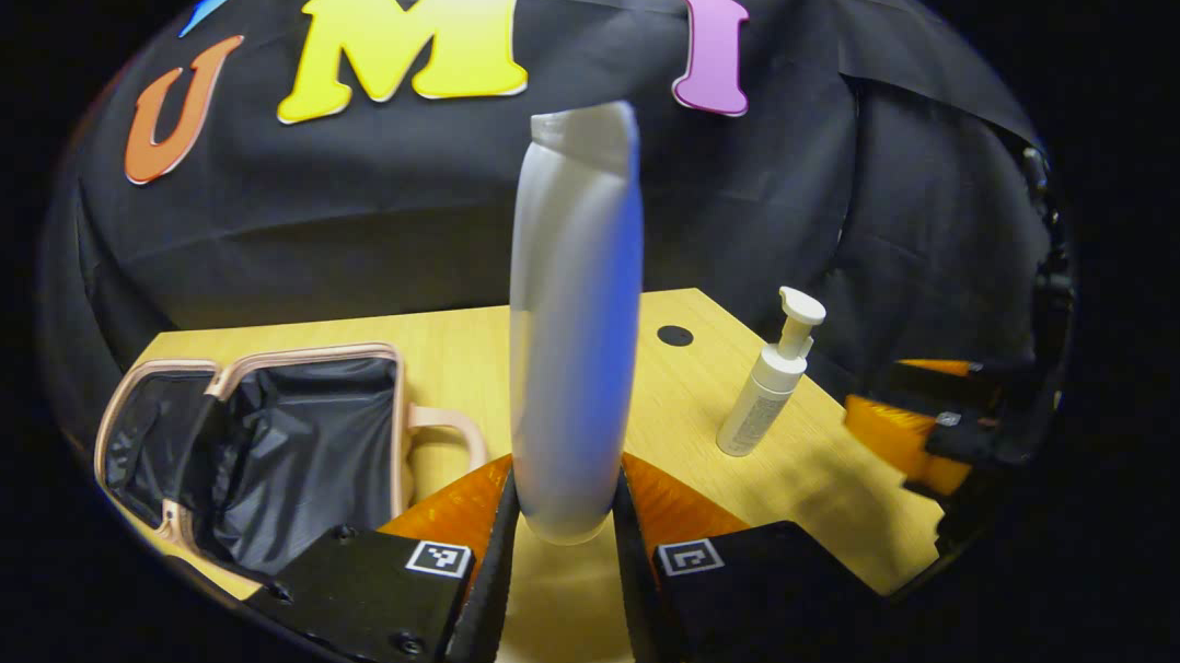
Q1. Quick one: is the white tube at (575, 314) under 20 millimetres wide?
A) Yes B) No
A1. B

